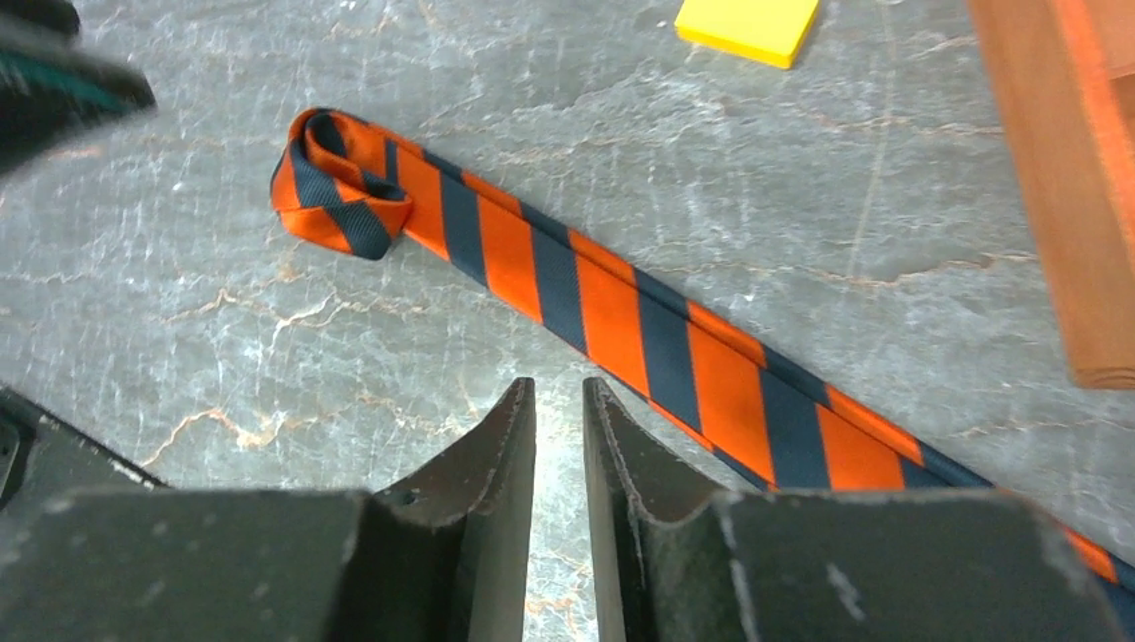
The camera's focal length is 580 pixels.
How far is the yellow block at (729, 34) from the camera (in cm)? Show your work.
True size ≈ 5.1 cm
Opposite edges: (679, 34), (805, 34)
Size in the image = 805 − 679 = 126 px
Depth = focal length × true size ÷ size in the image = 580 × 5.1 ÷ 126 = 23.5 cm
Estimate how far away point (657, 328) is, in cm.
22.9
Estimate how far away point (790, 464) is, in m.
0.21
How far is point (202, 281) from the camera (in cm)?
32.9
